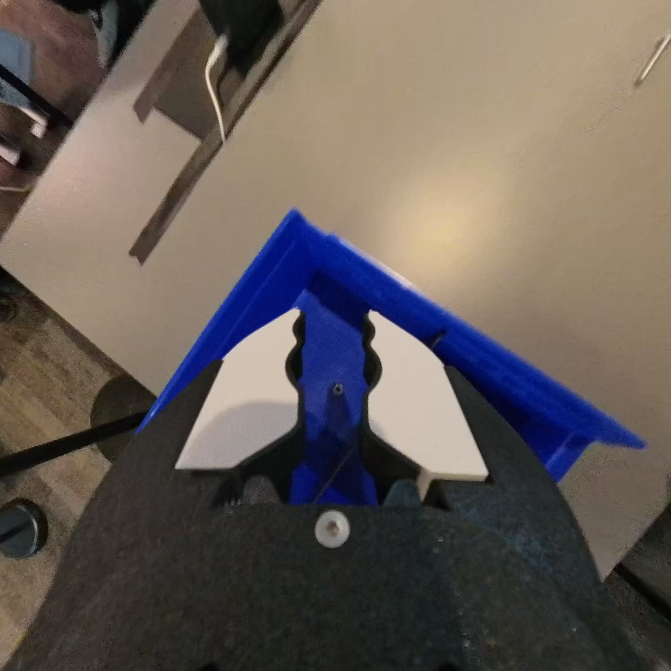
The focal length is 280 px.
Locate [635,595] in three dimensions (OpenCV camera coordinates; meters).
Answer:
(0.977, 0.848, 0.917)

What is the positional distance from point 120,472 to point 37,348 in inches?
65.16

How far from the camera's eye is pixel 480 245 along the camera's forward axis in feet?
0.94

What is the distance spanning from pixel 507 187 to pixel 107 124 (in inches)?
18.30

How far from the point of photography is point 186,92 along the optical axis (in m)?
0.33

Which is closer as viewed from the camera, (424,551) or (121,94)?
(424,551)

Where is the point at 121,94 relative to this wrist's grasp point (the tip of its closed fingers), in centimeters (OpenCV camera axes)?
(-25.7, -28.0, 19.5)

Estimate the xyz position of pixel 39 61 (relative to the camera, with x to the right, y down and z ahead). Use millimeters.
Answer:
(-1288, -1192, 1224)

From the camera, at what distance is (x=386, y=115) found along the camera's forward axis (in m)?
0.30

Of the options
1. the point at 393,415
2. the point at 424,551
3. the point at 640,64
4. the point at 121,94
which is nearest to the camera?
the point at 424,551

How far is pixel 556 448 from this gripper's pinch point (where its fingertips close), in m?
0.23

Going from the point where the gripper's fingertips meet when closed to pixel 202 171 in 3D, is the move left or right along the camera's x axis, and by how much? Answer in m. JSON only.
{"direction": "left", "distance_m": 0.152}

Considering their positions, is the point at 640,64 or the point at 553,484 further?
the point at 640,64

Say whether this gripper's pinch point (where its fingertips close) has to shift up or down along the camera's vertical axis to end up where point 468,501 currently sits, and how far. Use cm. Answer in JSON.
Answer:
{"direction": "down", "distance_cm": 4.4}

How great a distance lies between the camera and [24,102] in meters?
1.04

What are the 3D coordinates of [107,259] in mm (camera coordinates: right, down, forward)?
(-273, -91, 337)

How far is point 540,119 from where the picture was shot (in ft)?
0.93

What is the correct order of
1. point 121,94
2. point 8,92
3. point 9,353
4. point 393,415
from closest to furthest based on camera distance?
point 393,415 < point 121,94 < point 8,92 < point 9,353

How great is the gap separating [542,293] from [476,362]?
11.7cm

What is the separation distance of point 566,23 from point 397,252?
278 mm

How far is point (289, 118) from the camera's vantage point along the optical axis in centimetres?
31.4

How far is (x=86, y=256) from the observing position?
34.0cm

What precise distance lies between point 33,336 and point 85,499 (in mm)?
715

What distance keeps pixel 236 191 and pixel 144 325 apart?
18.8cm

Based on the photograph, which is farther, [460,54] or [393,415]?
[460,54]

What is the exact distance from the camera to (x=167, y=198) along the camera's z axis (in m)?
0.33

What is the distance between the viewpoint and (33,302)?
3.929 ft
